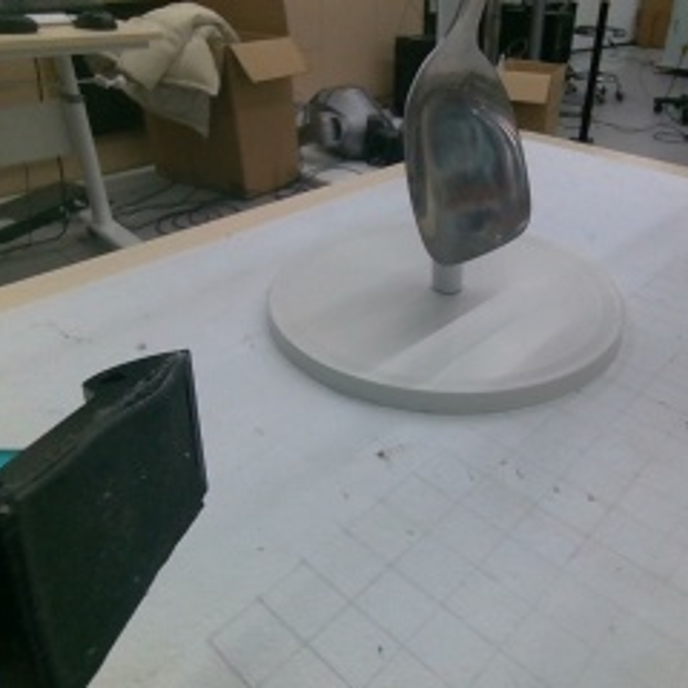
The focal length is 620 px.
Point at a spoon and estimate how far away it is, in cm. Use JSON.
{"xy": [468, 173], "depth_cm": 28.3}
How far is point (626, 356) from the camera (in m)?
0.342
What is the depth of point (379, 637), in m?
0.199
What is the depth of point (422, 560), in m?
0.225
